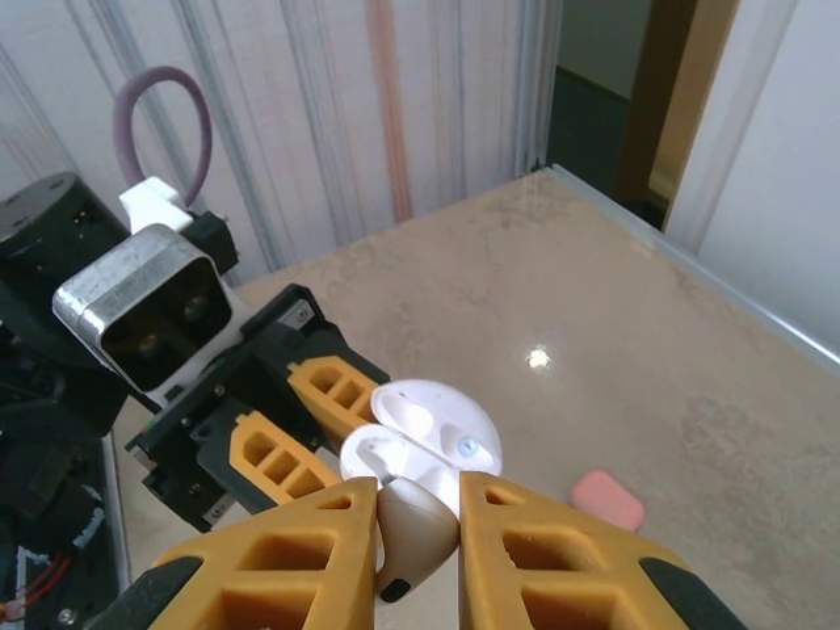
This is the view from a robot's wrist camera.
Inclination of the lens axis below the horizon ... 46 degrees
